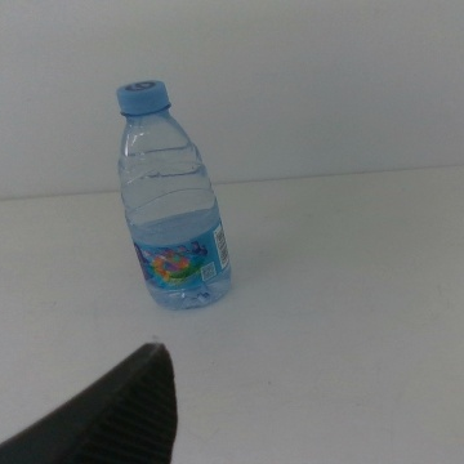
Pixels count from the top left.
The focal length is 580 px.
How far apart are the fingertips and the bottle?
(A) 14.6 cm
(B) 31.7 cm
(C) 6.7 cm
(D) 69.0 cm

(B) 31.7 cm

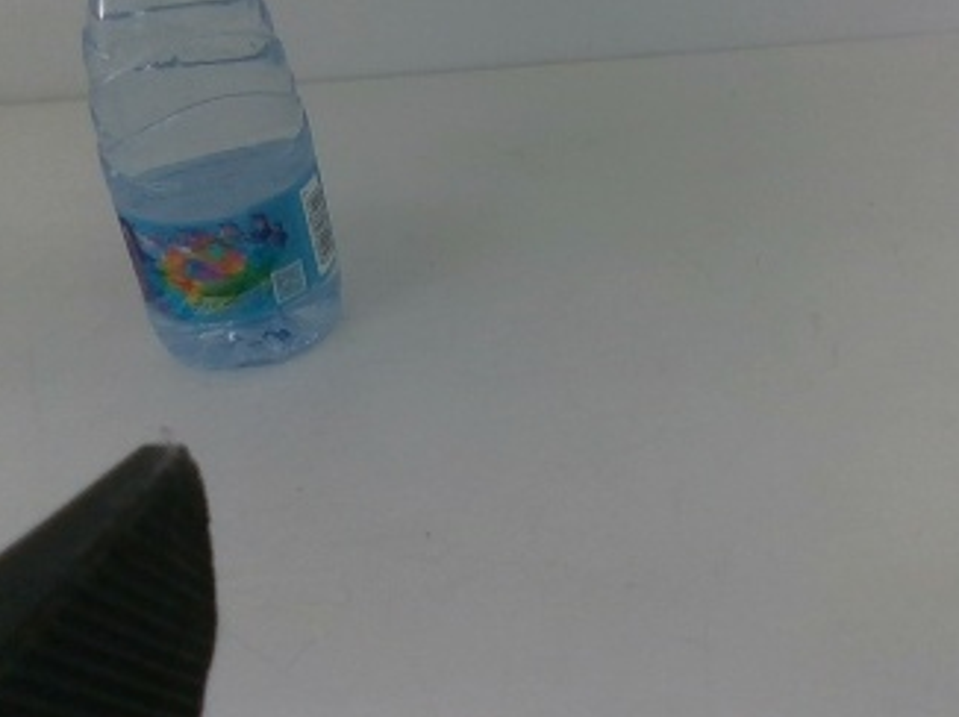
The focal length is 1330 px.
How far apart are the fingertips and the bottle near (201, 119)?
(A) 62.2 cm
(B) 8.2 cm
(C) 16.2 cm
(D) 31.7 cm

(D) 31.7 cm

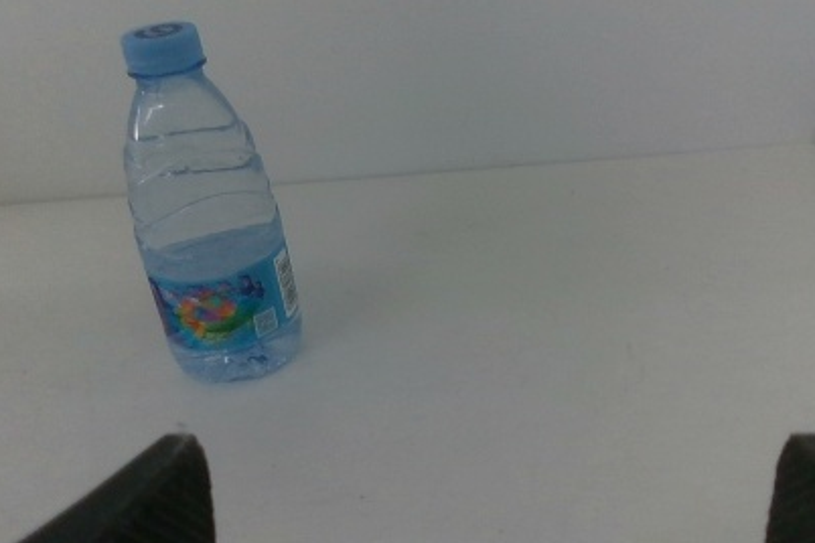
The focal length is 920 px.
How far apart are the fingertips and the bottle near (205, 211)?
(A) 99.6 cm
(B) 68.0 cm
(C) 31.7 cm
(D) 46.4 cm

(C) 31.7 cm

